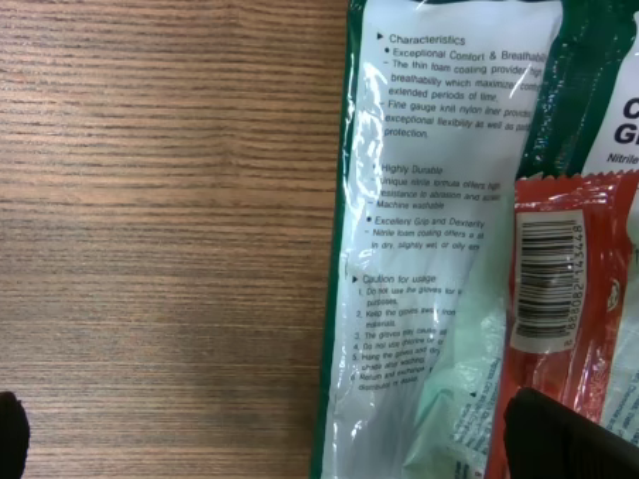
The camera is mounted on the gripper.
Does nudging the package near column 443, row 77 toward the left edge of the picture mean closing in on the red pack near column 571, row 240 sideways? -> no
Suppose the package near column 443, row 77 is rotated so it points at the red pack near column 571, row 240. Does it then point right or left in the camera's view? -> right
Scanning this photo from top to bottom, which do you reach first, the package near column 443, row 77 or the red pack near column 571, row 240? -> the package
